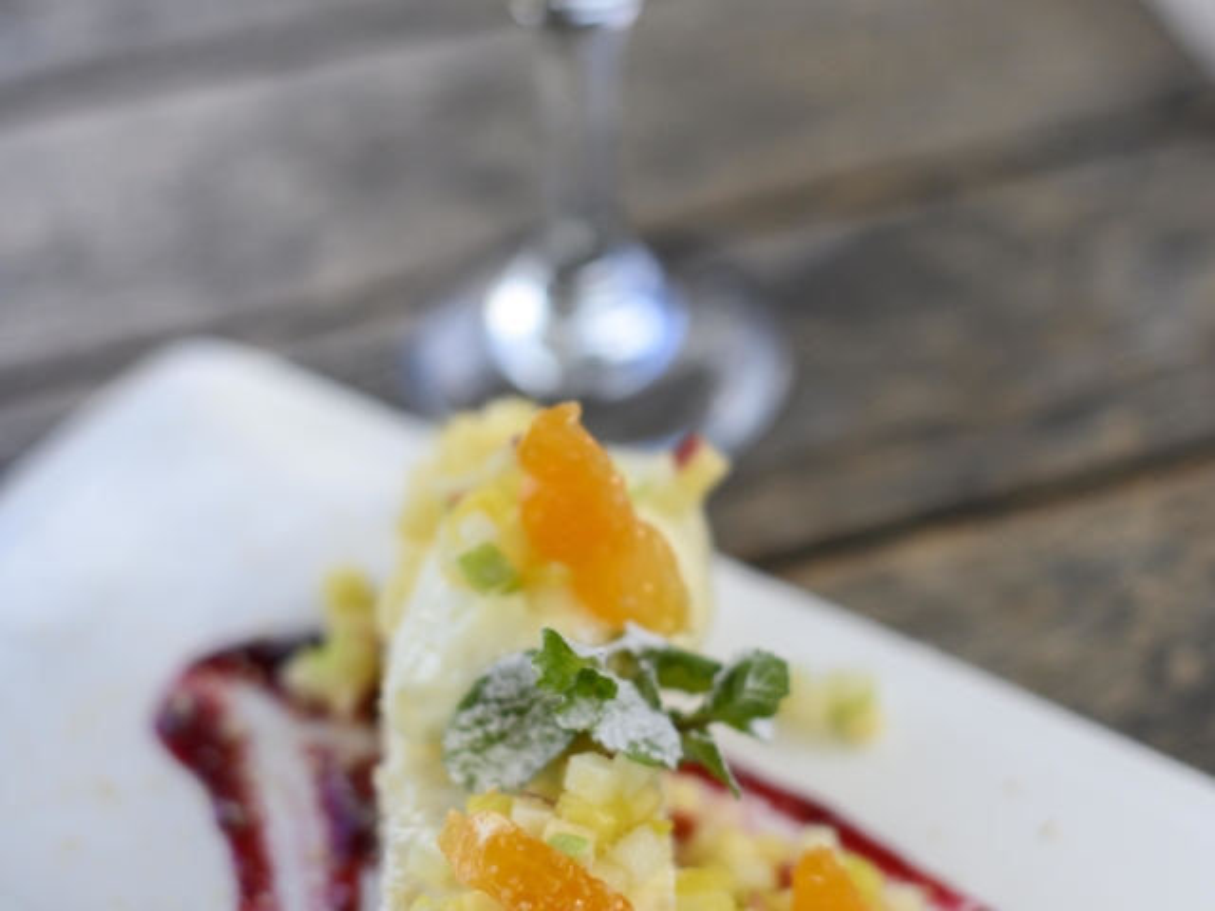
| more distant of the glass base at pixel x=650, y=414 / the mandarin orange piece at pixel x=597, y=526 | the glass base |
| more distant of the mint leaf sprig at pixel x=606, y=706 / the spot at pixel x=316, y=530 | the spot at pixel x=316, y=530 |
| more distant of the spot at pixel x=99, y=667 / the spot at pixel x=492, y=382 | the spot at pixel x=492, y=382 |
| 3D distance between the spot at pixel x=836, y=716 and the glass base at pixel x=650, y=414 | 87 mm |
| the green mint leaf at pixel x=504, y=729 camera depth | 246 mm |
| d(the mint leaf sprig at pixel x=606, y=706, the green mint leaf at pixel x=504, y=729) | 17 mm |
